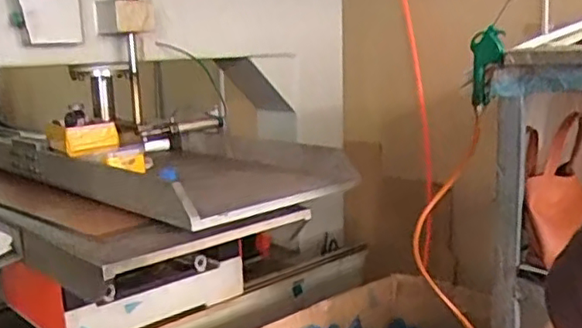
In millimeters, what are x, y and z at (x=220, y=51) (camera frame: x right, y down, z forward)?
(-246, -391, 2149)

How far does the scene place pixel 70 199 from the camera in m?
1.521

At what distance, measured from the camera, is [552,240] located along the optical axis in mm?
1030

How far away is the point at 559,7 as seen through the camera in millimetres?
2108

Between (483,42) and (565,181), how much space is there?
0.942ft

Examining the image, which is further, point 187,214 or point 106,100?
point 106,100

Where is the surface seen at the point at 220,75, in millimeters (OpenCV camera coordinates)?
(-267, -338, 2362)

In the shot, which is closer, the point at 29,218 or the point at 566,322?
the point at 566,322

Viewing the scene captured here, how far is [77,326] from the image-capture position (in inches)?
49.91

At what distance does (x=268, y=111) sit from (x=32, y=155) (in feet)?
3.871

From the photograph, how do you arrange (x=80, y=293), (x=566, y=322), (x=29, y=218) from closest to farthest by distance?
(x=566, y=322) → (x=80, y=293) → (x=29, y=218)

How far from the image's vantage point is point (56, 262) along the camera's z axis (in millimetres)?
1176

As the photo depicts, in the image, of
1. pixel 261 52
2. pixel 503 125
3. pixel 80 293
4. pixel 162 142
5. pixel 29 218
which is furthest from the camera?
pixel 261 52

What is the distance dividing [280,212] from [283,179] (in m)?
0.362

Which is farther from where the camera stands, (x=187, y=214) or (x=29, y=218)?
(x=29, y=218)

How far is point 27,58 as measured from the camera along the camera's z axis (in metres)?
1.664

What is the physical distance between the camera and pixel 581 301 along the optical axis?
21.6cm

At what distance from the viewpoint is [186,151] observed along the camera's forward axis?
1872 mm

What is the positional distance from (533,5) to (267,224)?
1440 mm

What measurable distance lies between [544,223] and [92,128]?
1156 mm

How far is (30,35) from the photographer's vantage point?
160.8 cm

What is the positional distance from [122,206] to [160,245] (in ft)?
0.763

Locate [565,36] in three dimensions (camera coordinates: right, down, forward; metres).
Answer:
(0.463, -0.215, 1.045)
